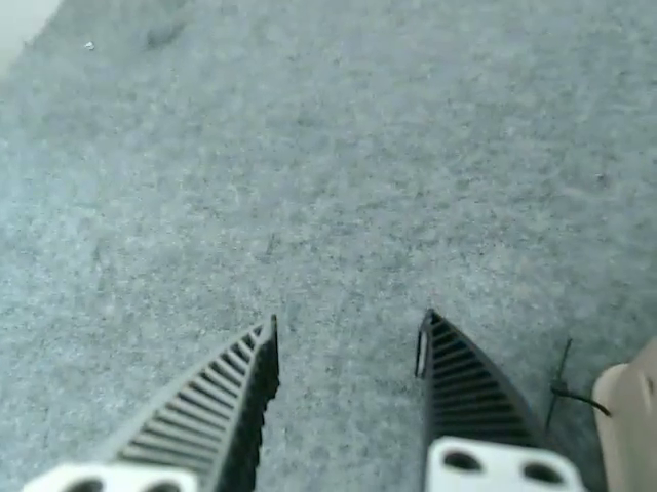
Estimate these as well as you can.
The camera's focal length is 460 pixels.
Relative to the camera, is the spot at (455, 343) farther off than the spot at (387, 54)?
no

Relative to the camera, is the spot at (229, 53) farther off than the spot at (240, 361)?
yes

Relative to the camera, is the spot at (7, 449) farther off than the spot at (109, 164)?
no

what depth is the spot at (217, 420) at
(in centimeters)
9 centimetres

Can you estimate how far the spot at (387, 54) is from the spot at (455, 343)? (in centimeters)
28 centimetres

